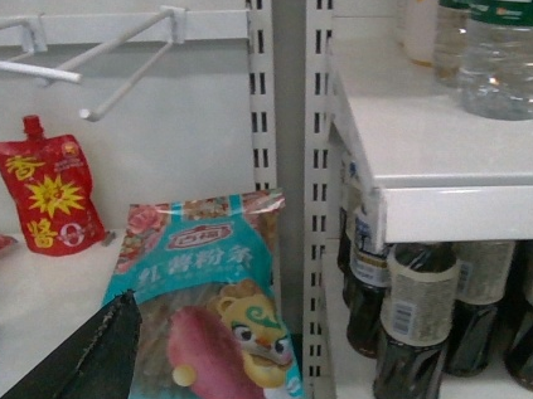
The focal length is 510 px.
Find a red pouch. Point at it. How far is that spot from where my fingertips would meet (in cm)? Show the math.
Where the fingertips would meet: pixel (340, 313), depth ≈ 10.0 cm
Red pouch: pixel (43, 170), depth ≈ 58.5 cm
Ahead = object depth - fingertip depth = 58.5 - 10.0 = 48.5 cm
Right of the fingertips ≈ -30.1 cm
Down from the fingertips ≈ -5.6 cm
Distance = sqrt(ahead^2 + right^2 + down^2) = sqrt(48.5^2 + (-30.1)^2 + (-5.6)^2) = 57.4 cm
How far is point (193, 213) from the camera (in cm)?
65.0
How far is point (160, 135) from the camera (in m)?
0.629
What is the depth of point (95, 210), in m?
0.630
